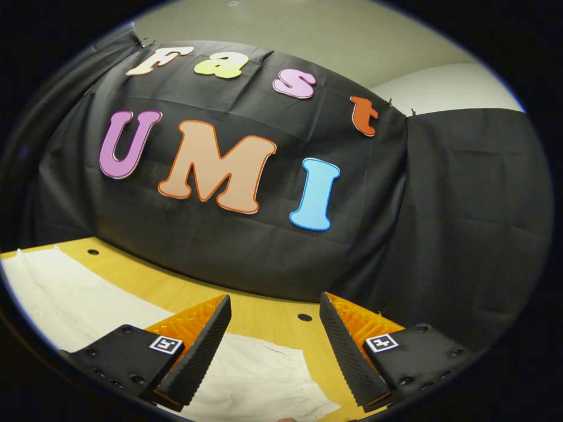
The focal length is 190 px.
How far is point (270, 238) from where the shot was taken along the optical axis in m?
0.658

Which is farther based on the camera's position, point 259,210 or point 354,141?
point 354,141

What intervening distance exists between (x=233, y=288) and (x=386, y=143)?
109.4cm

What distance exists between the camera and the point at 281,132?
656 mm

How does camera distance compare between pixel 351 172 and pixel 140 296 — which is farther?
pixel 351 172

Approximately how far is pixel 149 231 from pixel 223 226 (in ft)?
0.933

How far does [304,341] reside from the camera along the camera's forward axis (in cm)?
41.5

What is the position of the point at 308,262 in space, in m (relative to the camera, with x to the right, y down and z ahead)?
(0.107, 0.227, 0.696)

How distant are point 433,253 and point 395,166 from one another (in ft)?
1.773

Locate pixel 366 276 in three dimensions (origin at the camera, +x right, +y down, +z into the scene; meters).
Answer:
(0.426, 0.363, 0.811)

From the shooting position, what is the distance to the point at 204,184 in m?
0.584

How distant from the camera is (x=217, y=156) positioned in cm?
59.0

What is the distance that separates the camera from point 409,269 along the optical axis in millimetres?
711

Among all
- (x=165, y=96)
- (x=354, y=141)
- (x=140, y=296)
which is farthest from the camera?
(x=354, y=141)

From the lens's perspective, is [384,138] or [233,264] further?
[384,138]

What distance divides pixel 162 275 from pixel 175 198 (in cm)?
32.1

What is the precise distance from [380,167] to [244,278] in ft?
2.771

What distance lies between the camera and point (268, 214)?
2.148 feet

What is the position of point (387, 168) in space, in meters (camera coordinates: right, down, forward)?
(0.542, -0.249, 0.832)

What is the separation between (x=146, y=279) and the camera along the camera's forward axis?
0.467m

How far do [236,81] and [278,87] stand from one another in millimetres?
181

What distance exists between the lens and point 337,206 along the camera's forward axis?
751 millimetres

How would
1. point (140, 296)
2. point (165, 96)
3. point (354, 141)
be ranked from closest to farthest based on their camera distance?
point (140, 296) → point (165, 96) → point (354, 141)
